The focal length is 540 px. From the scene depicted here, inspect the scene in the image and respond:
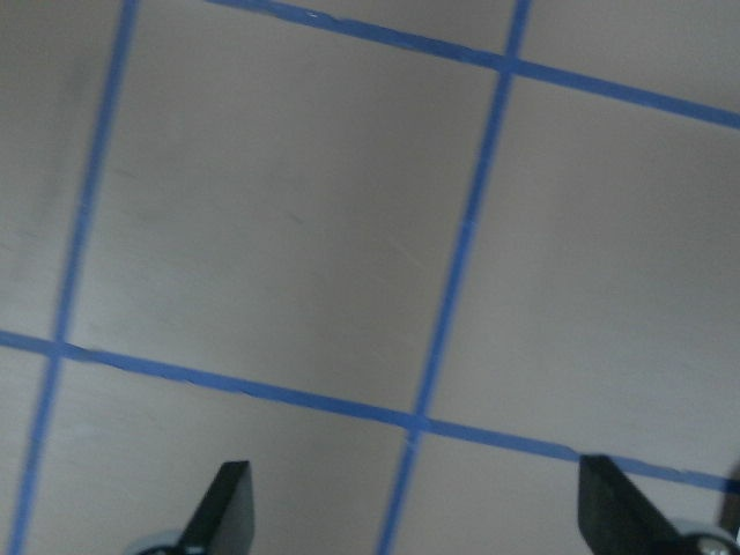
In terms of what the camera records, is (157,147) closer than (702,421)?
Yes

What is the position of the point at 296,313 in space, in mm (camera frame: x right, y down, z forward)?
(-48, 22, 347)

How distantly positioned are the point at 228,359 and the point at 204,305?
3.8 centimetres

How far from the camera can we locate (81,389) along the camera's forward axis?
347 millimetres

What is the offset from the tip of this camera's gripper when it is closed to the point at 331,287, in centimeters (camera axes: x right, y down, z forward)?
(-3.8, -5.3, 18.5)

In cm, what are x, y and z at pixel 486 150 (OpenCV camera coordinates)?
(7.3, -8.1, 34.0)

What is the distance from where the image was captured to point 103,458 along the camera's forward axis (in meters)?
0.352

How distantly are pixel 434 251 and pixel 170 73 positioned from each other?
19.7cm

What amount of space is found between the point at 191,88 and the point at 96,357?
7.14 inches

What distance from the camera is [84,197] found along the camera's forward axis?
33.5cm

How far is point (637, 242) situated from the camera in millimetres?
351

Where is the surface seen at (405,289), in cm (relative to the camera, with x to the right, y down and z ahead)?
(2.2, 0.7, 34.8)

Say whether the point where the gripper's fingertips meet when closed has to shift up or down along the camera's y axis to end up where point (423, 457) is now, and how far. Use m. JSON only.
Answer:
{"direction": "down", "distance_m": 0.062}

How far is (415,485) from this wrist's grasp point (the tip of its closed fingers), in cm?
21.8

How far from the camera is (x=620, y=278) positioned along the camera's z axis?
0.353 metres

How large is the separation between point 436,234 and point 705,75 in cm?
19.8

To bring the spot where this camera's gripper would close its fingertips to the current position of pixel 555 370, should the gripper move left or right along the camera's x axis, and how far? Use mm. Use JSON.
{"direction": "right", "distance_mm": 111}

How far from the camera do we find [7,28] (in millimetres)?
322

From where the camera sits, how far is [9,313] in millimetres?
341

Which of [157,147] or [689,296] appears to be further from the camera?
[689,296]

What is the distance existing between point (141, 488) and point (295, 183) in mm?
226

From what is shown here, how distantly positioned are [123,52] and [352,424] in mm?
274

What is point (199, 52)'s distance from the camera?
1.075ft

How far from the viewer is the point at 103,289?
1.119ft
